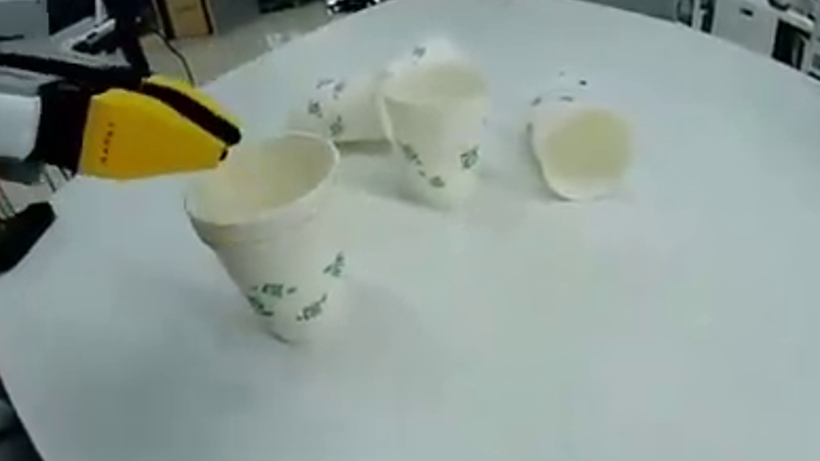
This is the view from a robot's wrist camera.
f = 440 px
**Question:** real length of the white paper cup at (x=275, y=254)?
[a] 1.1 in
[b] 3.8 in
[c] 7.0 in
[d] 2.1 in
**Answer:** [b] 3.8 in

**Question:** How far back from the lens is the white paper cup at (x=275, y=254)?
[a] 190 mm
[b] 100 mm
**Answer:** [a] 190 mm

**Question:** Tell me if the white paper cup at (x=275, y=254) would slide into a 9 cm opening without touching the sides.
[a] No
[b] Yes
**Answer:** [b] Yes

